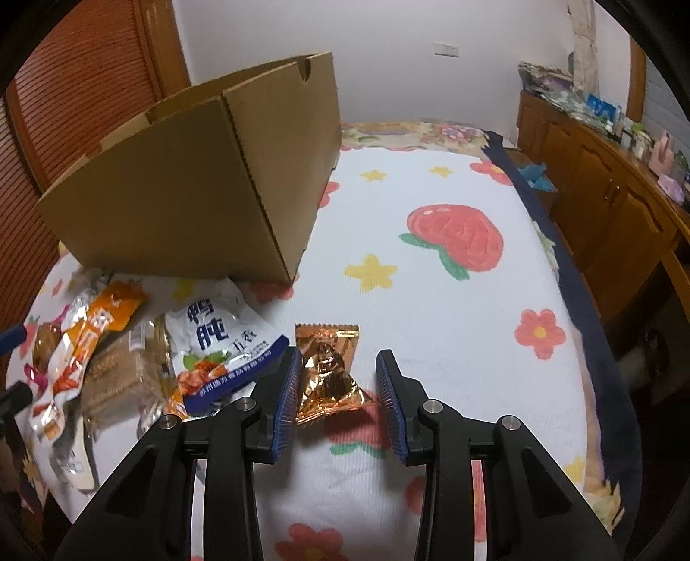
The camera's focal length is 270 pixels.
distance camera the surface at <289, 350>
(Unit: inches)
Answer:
Roughly 4.5 in
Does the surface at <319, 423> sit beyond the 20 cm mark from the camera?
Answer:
Nope
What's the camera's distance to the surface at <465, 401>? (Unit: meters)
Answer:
Roughly 0.113 m
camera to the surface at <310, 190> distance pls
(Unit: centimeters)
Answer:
Roughly 19.3 cm
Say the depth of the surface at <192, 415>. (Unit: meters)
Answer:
Roughly 0.106 m
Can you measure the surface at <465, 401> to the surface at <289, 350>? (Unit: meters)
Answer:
Roughly 0.091 m
